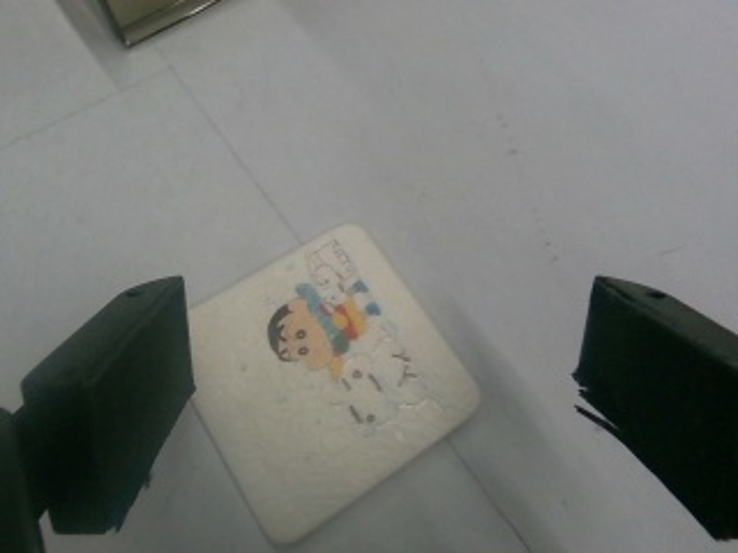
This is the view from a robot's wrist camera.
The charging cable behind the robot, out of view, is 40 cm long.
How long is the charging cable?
The charging cable is 40 cm long.
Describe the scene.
A pale square coaster with rounded corners and a worn cartoon print lies on a light grey surface with thin seams. Two dark gripper jaws reach in from the left and right. Part of a shiny, metallic-looking object shows at the top left.
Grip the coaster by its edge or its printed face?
Edge
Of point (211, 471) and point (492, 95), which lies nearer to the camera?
point (211, 471)
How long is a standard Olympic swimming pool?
A standard Olympic swimming pool is 50 metres long.
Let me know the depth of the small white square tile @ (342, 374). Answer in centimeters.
~11.8 cm
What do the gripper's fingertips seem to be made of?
Black foam or rubber
